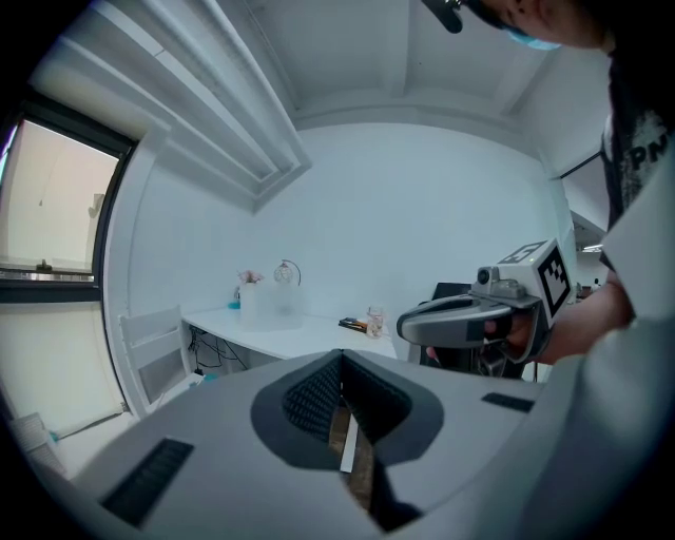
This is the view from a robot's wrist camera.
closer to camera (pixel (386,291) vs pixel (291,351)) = Pixel (291,351).
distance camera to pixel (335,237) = 116 cm.
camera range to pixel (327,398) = 9 cm.
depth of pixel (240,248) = 123 cm.
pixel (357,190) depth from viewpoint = 115 cm.
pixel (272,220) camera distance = 128 cm.
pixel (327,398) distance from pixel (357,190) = 128 cm.
